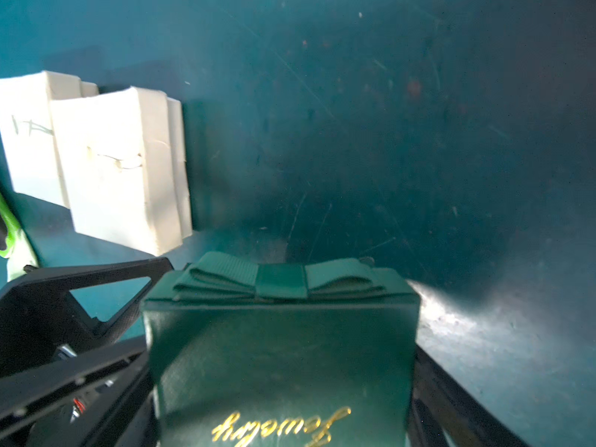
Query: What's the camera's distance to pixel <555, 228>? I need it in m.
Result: 0.10m or so.
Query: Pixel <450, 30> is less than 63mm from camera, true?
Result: No
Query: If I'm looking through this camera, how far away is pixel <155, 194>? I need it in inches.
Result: Roughly 6in.
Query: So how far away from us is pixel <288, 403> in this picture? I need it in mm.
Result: It's 73mm away.
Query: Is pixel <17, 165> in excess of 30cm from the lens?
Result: No
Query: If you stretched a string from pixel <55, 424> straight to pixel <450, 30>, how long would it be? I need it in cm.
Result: 20cm or so.
